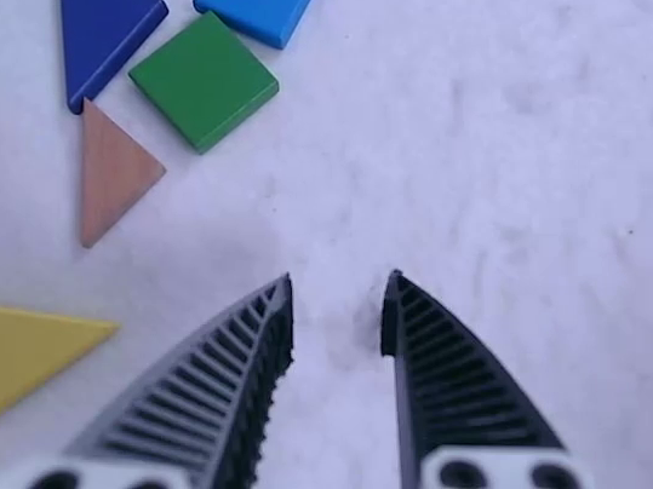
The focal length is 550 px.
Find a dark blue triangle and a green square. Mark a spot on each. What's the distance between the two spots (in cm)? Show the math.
Dark blue triangle: pixel (112, 13), depth ≈ 18.9 cm
Green square: pixel (202, 78), depth ≈ 18.3 cm
Difference in the image plane ≈ 4.0 cm
Depth difference = 18.9 - 18.3 = 0.6 cm
Straight-line distance = √(difference in the image plane² + depth difference²) = √(4.0² + 0.6²) = 4.0 cm
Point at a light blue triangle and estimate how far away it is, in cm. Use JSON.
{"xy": [265, 7], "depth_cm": 19.1}
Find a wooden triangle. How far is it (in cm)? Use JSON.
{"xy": [120, 168], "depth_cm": 17.8}
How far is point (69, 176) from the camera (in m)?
0.183
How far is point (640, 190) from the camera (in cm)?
18.4
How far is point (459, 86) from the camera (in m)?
0.192
